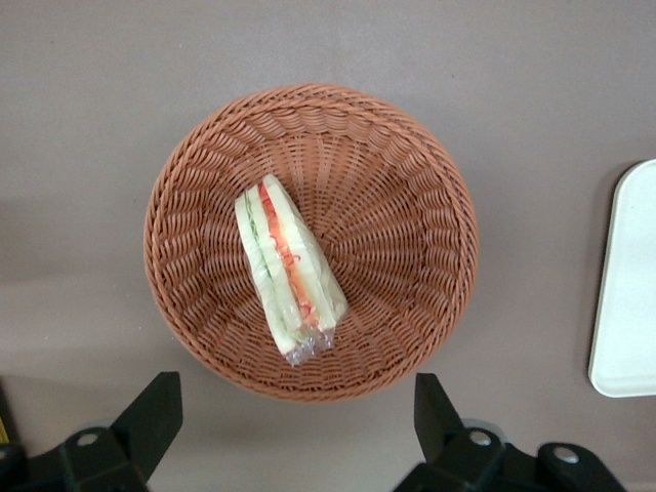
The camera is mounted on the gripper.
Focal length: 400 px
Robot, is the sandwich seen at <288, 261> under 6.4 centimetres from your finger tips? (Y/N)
N

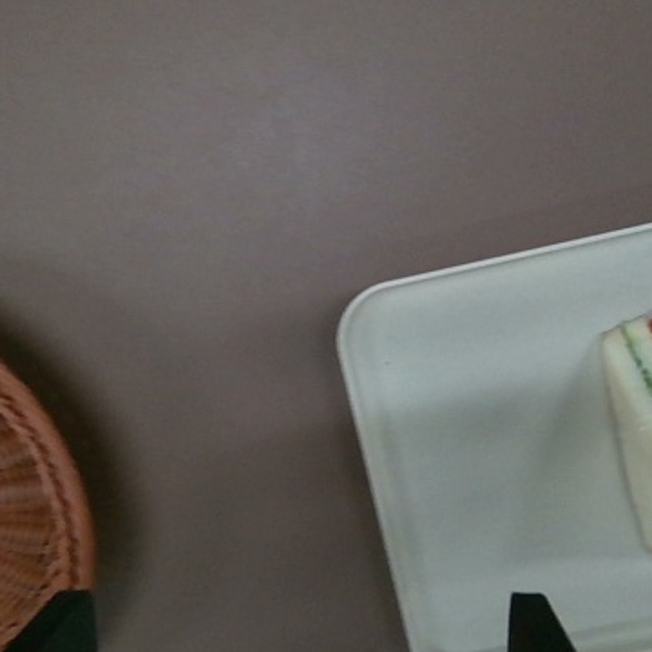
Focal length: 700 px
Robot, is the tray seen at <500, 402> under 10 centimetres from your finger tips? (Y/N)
N

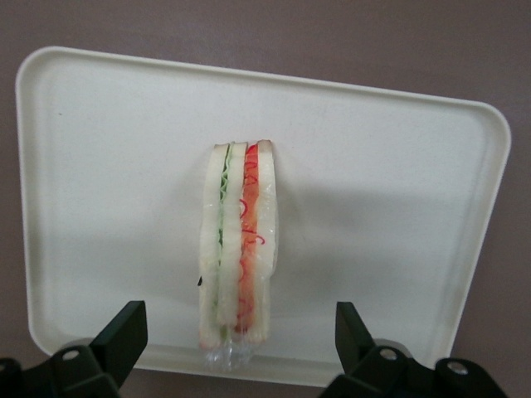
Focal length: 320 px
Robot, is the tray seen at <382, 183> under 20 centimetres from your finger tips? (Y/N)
Y

